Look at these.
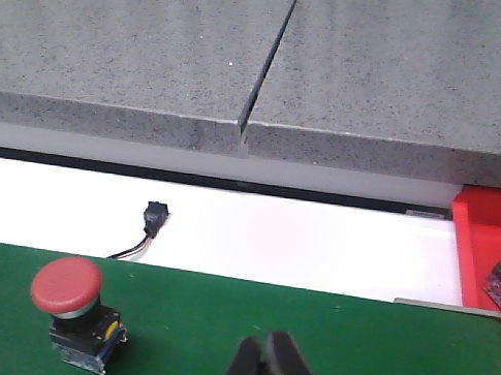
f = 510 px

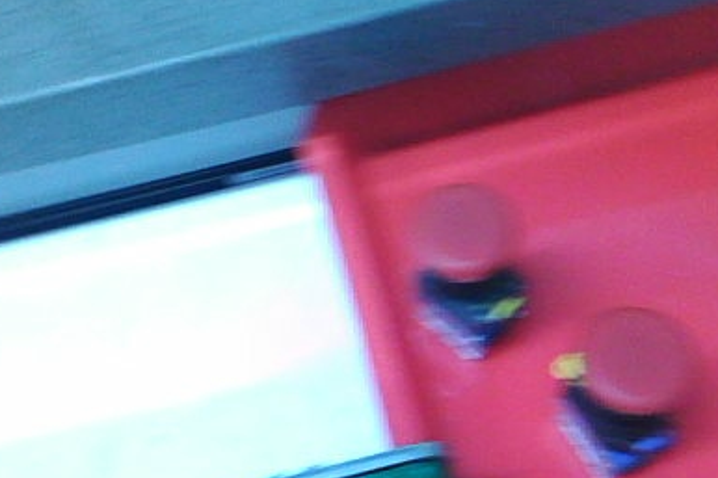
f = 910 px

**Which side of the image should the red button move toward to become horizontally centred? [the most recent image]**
Left

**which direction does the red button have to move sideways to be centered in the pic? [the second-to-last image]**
Right

